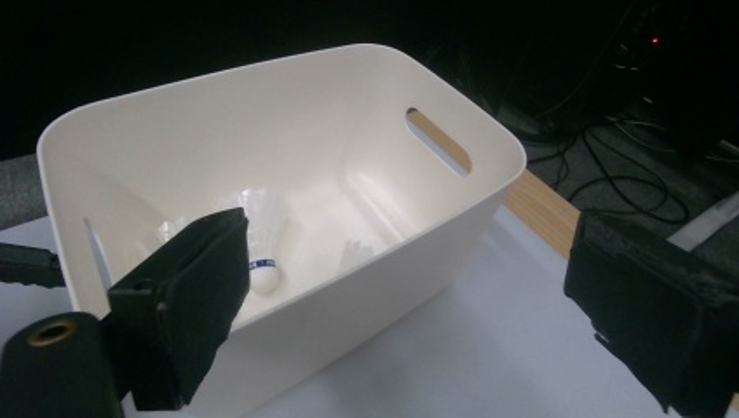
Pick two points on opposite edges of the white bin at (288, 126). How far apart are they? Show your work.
Real size ≈ 22.1 cm
Edge pixels: (257, 65), (330, 361)
Size in pixels = √((330 − 257)² + (361 − 65)²) = 305 px
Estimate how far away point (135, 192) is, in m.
0.282
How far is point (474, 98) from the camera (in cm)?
149.2
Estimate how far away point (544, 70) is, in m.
1.305
